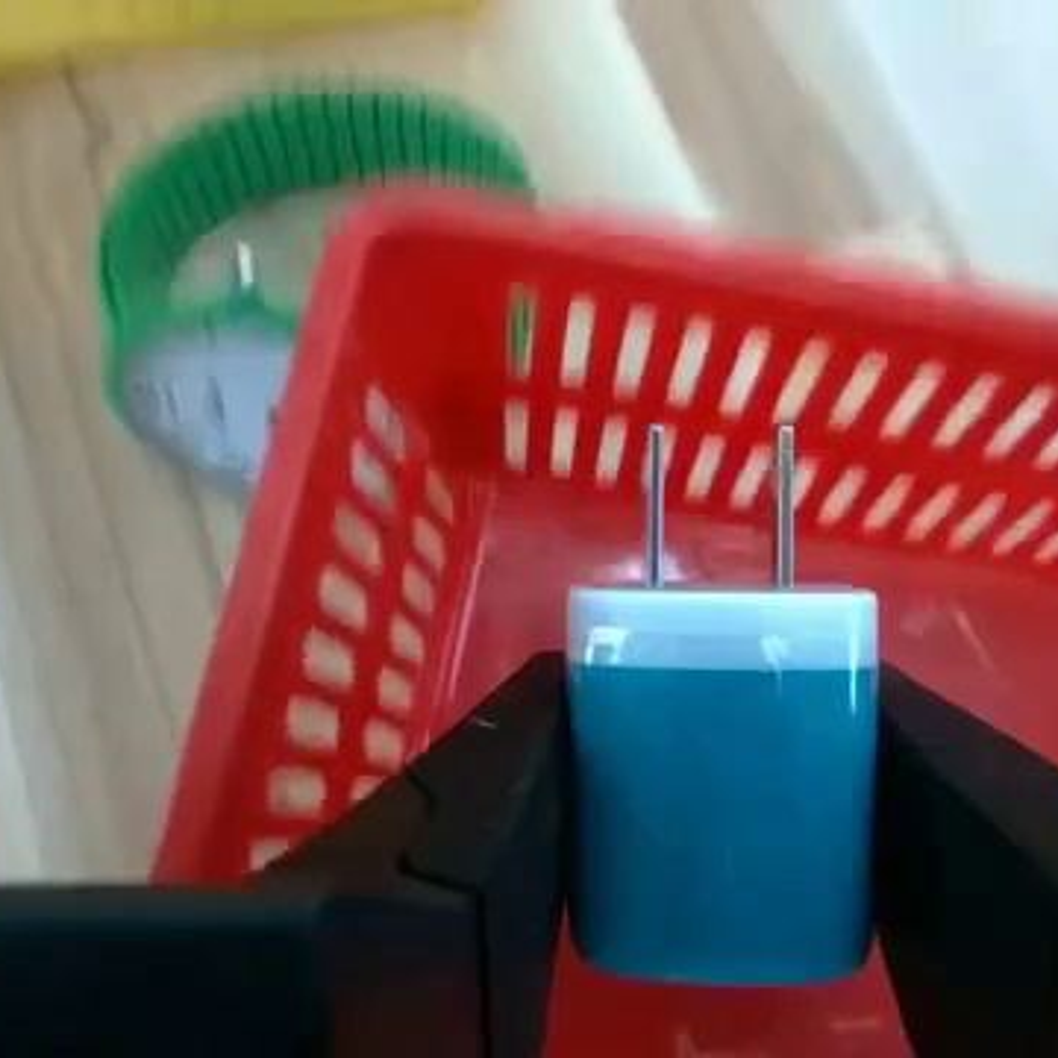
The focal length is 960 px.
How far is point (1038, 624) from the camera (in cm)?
15.1
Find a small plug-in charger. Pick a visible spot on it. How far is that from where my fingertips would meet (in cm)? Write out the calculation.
Where the fingertips would meet: at (708, 694), depth ≈ 10.9 cm
Small plug-in charger: at (724, 674), depth ≈ 8.1 cm
Ahead = object depth - fingertip depth = 8.1 - 10.9 = -2.8 cm
Right of the fingertips ≈ -0.1 cm
Down from the fingertips ≈ -0.6 cm
Straight-line distance = √(ahead² + right² + down²) = √((-2.8)² + (-0.1)² + (-0.6)²) = 2.9 cm
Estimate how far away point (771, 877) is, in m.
0.081
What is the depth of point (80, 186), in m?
0.161
